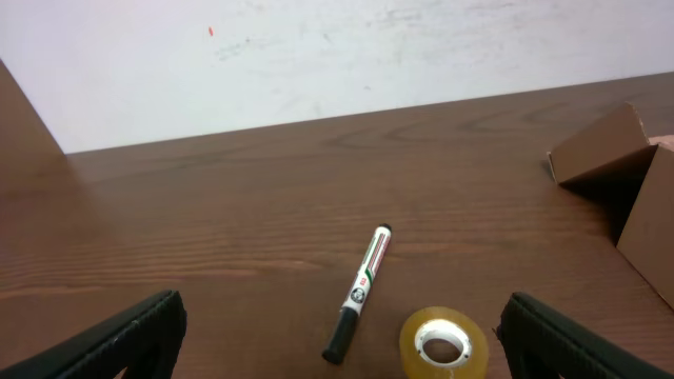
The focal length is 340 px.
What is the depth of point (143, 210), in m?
0.45
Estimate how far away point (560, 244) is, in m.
0.30
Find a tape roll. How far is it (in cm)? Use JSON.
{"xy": [436, 322], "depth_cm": 23.2}
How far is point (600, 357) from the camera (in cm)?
6.1
